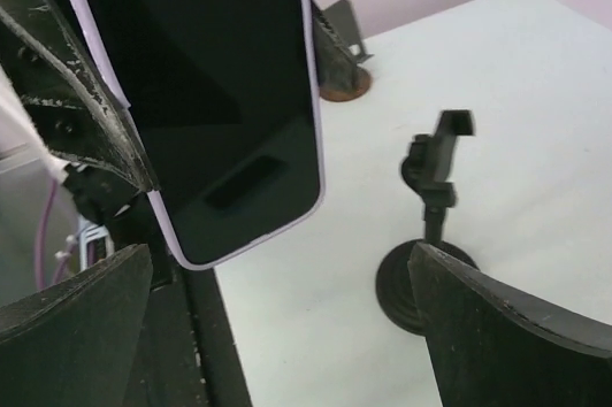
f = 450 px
The distance between the lens and the phone near <192, 13> is 14.0 centimetres.
In the left-right direction, the small black clamp holder near <428, 163> is displaced from the claw by 10.5 centimetres to the right.
With respect to the fingers, the phone near <192, 13> is located on the left.
Along the tool axis, the small black clamp holder near <428, 163> sits beyond the tool tip by 14.2 centimetres.
